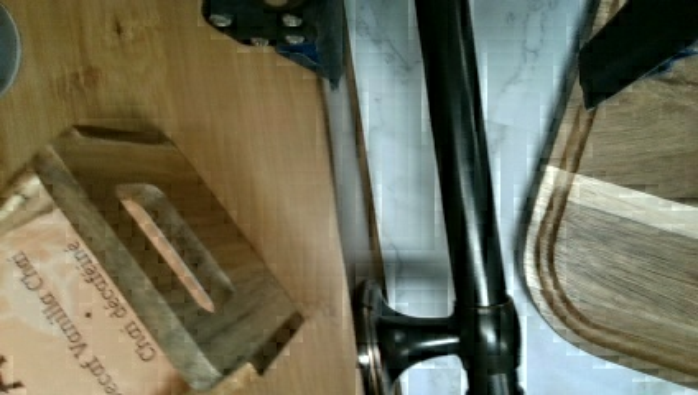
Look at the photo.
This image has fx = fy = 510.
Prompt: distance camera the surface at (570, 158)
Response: 26.3 cm

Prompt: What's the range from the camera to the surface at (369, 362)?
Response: 19.4 cm

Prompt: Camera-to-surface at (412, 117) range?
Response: 28.8 cm

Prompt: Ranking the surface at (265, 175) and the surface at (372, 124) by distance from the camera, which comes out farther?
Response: the surface at (372, 124)

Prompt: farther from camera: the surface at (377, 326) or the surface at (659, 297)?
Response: the surface at (659, 297)

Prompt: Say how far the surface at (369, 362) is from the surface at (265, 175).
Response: 8.3 cm

